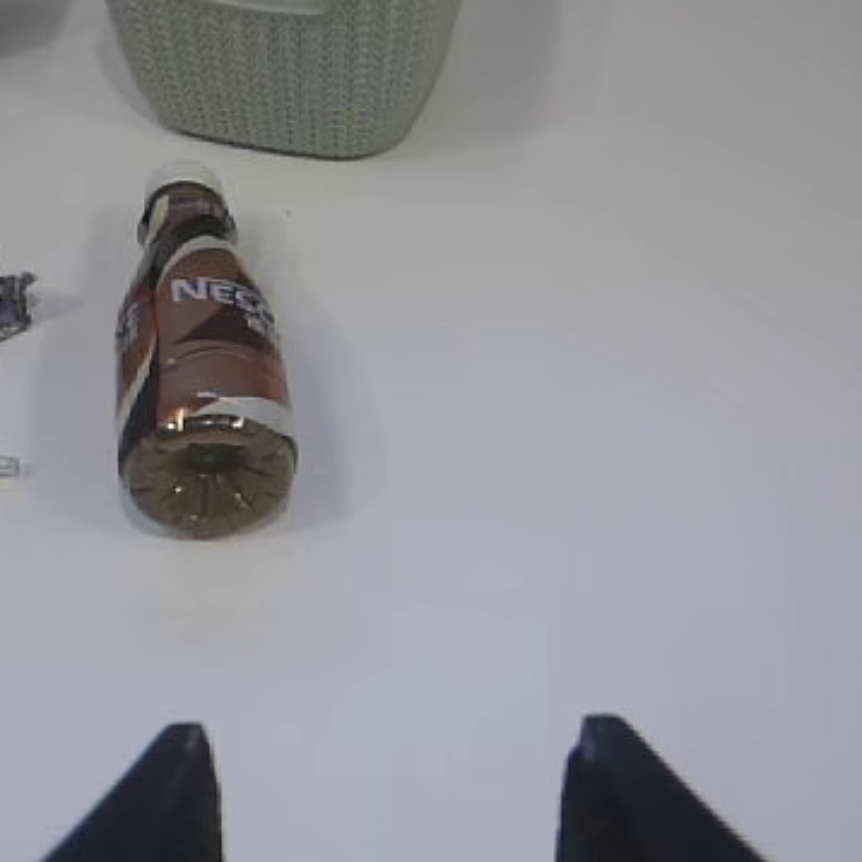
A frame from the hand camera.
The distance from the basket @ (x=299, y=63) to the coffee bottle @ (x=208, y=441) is 21 cm.
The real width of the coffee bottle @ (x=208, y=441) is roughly 5 cm.
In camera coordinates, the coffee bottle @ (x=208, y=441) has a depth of 37 cm.
